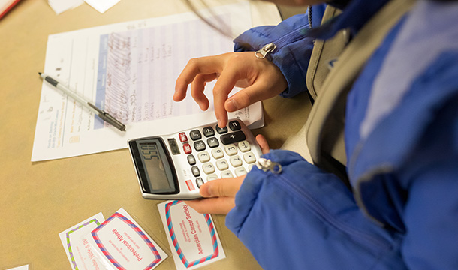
**Question:** Camera distance of the white calculator near (192, 160)? Tell me briefly.
**Answer:** The white calculator near (192, 160) sits about 60.7 centimetres away.

**Question:** At what distance from the camera does the black pen appear? Tell me briefly.
**Answer:** Around 69.1 centimetres.

**Question:** Give the depth of the spot at (453, 11) relative to the camera. Tell me briefly.
**Answer:** I'd say 40.0 centimetres.

**Question:** What depth does the camera see the spot at (11, 111) at? Tell me briefly.
**Answer:** The depth is 70.4 centimetres.

**Question:** What's the z-distance of the spot at (149, 48) from the camera? Tell me briefly.
**Answer:** The spot at (149, 48) sits about 74.3 centimetres away.

